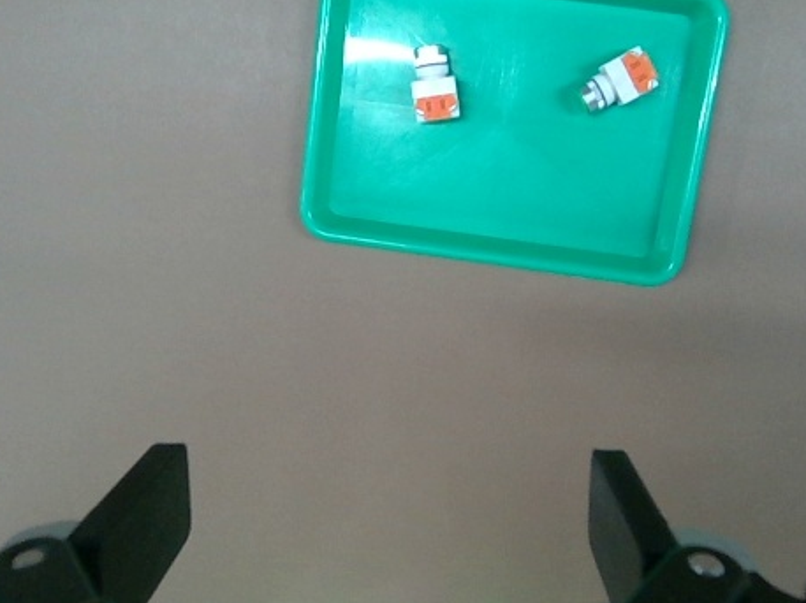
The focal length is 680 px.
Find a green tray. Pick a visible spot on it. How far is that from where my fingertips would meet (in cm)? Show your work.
Where the fingertips would meet: at (390, 490), depth ≈ 16.4 cm
Green tray: at (530, 181), depth ≈ 61.1 cm
Forward = object depth - fingertip depth = 61.1 - 16.4 = 44.7 cm
Right of the fingertips ≈ 9.7 cm
Down from the fingertips ≈ -10.8 cm
Straight-line distance = √(forward² + right² + down²) = √(44.7² + 9.7² + (-10.8)²) = 47.0 cm
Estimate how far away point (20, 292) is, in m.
0.659
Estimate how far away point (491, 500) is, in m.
0.662
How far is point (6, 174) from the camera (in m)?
0.640
